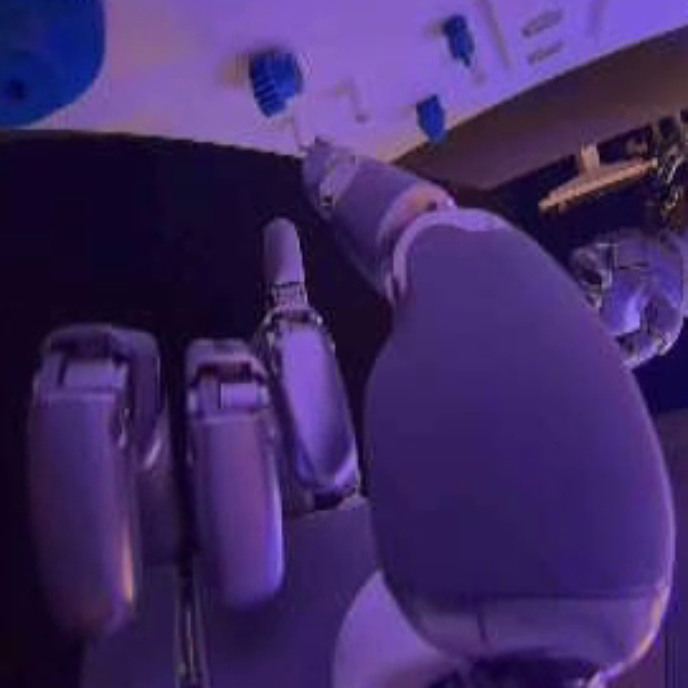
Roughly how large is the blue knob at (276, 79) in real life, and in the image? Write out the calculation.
True size ≈ 2.6 cm
Edge pixels: (276, 49), (276, 115)
Size in pixels = 115 - 49 = 66 px
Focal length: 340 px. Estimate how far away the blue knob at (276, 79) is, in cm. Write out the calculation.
Depth = focal length * true size / size in pixels = 340 * 2.6 / 66 = 13.4 cm
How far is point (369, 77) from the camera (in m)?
0.19
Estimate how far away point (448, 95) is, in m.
0.24
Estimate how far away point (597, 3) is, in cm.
14.5
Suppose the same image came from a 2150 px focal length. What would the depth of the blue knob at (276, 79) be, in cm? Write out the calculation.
Depth = focal length * true size / size in pixels = 2150 * 2.6 / 66 = 84.7 cm
